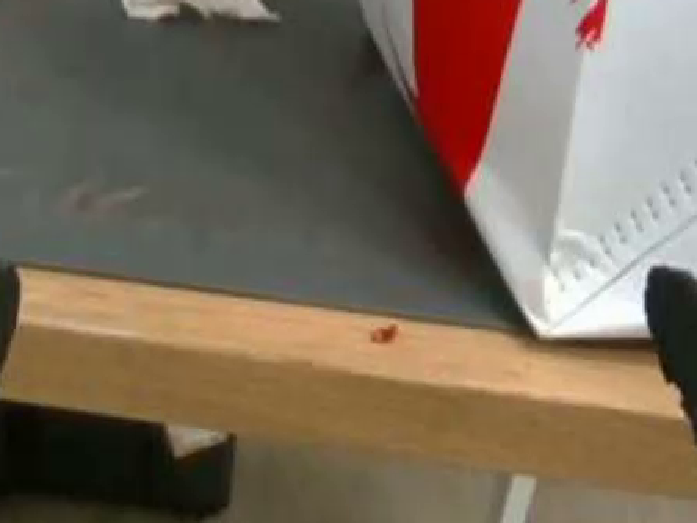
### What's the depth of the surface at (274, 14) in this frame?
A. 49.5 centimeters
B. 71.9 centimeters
A

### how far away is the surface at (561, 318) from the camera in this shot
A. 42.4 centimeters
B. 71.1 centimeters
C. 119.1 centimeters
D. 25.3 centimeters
D

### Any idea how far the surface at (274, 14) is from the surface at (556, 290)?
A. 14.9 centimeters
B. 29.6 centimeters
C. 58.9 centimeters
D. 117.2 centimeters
B

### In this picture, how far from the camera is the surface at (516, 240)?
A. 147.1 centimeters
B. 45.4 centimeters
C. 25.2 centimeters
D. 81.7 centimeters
C

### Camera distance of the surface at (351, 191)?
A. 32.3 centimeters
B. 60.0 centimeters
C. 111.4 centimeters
A

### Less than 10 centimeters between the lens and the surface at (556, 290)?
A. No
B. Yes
A

